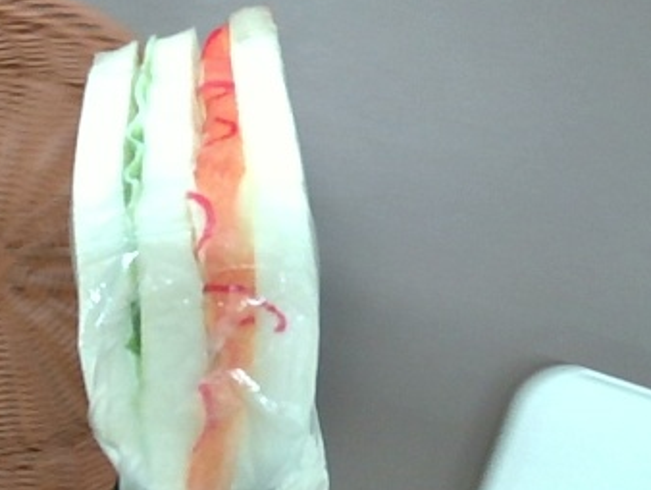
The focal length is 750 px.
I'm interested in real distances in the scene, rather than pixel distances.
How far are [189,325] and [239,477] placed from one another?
2.7 centimetres

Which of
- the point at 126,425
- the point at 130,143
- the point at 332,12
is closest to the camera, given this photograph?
the point at 126,425

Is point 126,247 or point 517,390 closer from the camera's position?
point 126,247

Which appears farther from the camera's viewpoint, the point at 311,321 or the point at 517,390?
the point at 517,390

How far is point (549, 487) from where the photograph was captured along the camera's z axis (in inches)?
18.20

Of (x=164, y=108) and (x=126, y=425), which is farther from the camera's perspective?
(x=164, y=108)

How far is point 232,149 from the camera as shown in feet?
0.471

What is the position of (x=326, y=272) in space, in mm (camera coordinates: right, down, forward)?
(-1, 16, 434)

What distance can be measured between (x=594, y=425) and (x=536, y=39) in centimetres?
22.8

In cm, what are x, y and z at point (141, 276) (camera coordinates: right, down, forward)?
(-3.3, 0.6, 13.1)

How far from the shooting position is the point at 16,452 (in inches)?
16.23

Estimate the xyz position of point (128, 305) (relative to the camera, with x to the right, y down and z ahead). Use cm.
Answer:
(-3.5, 1.1, 13.1)

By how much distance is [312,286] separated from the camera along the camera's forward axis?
0.442 ft

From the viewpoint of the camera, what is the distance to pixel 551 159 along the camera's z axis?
0.439 m

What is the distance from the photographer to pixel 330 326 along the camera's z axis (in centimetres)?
43.8

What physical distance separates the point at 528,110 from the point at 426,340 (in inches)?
5.67

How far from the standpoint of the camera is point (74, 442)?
0.412 m

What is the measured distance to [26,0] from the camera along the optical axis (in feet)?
1.119

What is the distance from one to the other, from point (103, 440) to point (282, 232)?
48 mm

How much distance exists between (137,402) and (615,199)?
0.382 metres

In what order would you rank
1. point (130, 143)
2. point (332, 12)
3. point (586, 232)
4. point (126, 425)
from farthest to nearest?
point (586, 232) → point (332, 12) → point (130, 143) → point (126, 425)

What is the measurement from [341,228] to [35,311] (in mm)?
178

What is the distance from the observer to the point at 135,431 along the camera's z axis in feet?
0.402
